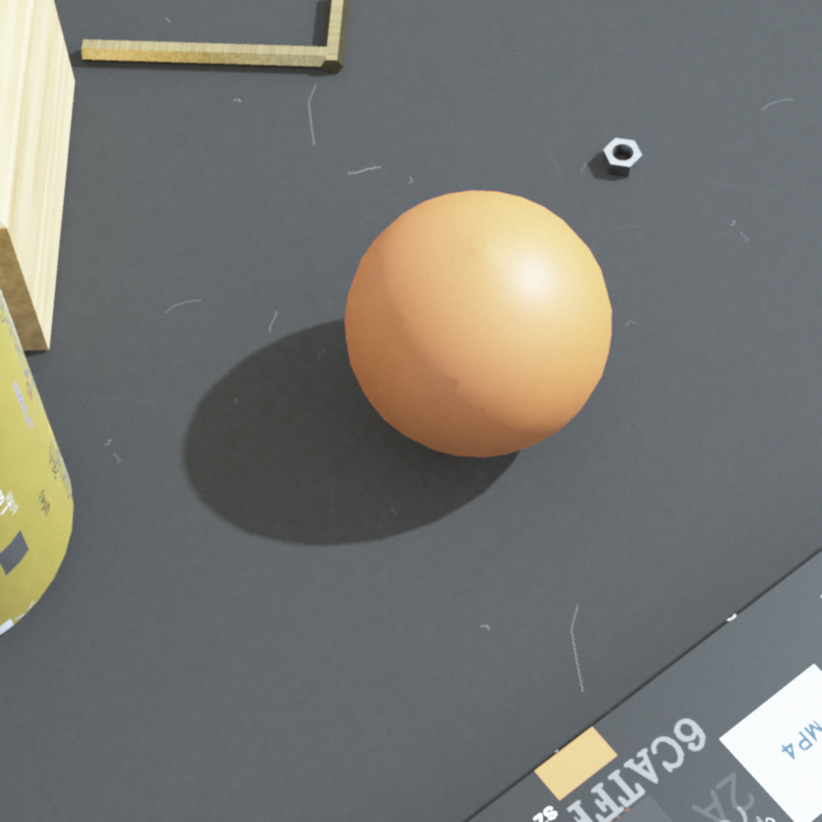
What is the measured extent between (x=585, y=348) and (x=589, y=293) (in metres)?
0.013

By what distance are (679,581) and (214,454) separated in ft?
0.409

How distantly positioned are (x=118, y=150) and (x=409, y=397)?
0.147m

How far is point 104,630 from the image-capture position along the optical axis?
45.1cm

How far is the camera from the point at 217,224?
51.5 cm

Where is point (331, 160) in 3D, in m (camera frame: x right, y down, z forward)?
(-0.023, -0.073, 0.527)

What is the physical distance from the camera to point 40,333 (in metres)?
0.486

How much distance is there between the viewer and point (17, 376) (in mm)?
401

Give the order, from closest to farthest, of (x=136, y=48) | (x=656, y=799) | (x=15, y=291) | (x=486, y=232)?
(x=656, y=799)
(x=486, y=232)
(x=15, y=291)
(x=136, y=48)

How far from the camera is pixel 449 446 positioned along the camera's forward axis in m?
0.445

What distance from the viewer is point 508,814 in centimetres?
39.9

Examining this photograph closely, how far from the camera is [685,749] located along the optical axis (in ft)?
1.332

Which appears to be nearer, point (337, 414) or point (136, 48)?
point (337, 414)

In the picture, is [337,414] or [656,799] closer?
[656,799]

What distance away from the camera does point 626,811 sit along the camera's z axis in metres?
0.399

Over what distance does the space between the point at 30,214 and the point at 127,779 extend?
0.149 meters

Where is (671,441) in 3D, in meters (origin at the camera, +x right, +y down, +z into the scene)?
(0.068, 0.008, 0.476)

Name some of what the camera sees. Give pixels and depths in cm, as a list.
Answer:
- nut [621, 150]: 52.4 cm
- ball [477, 324]: 42.3 cm
